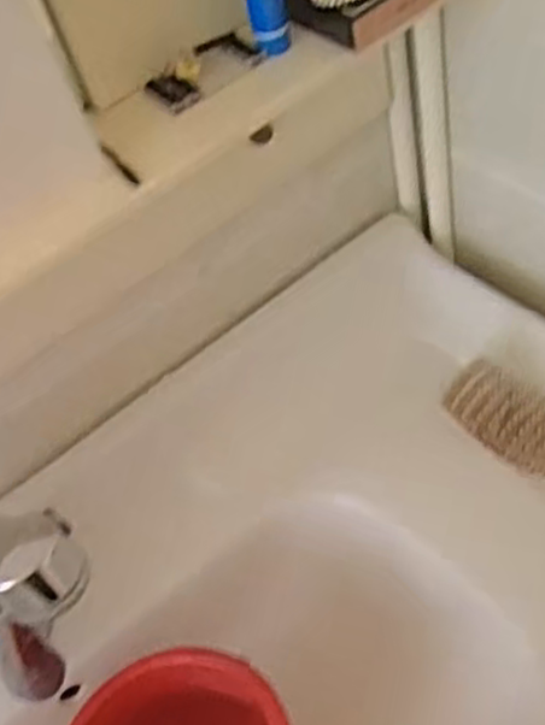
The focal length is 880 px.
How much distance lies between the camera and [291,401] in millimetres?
784

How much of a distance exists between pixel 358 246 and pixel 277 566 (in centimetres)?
31.6

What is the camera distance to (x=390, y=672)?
708 millimetres

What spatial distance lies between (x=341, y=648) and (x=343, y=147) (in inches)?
16.84

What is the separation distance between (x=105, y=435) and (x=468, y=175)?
1.307 feet

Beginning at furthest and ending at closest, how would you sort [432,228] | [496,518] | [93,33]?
1. [432,228]
2. [496,518]
3. [93,33]

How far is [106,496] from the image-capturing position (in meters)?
0.768

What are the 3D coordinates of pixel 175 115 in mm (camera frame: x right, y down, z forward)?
(-61, -155, 567)

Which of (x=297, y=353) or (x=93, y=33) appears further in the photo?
(x=297, y=353)

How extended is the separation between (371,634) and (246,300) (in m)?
0.313

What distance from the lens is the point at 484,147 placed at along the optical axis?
2.503 feet

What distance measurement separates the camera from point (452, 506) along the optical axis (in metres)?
0.714

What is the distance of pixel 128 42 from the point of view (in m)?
0.592

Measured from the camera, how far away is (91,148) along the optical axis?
0.538 meters

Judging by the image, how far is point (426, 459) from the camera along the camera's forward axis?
2.412ft

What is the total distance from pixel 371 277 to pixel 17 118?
39.7 cm

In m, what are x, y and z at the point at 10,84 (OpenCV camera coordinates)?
(-0.147, -0.155, 0.511)

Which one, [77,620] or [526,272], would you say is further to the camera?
[526,272]

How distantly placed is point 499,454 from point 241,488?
22.7 cm

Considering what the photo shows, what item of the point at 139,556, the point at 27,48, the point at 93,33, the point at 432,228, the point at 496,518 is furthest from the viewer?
the point at 432,228

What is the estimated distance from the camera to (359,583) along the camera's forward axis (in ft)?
2.424

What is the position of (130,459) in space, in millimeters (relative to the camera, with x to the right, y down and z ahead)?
(-125, 86, 776)

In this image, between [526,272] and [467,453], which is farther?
[526,272]
